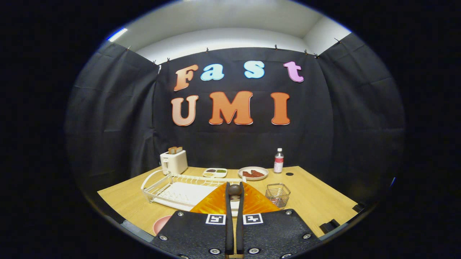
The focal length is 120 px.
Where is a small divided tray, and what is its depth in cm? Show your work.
Position in the image: (215, 173)
Opposite edges: (203, 173), (227, 173)
Apparent size = 227 − 203 = 24 px
Physical size ≈ 15.8 cm
Depth = focal length × physical size / apparent size = 120 × 15.8 / 24 = 79.0 cm
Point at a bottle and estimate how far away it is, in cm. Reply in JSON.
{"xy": [278, 160], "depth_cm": 72.3}
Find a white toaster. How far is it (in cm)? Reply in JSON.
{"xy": [173, 162], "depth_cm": 61.5}
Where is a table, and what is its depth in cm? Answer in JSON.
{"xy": [317, 201], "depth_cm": 31.6}
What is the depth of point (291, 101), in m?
0.872
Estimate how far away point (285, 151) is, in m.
0.882
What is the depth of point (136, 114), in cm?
78.9
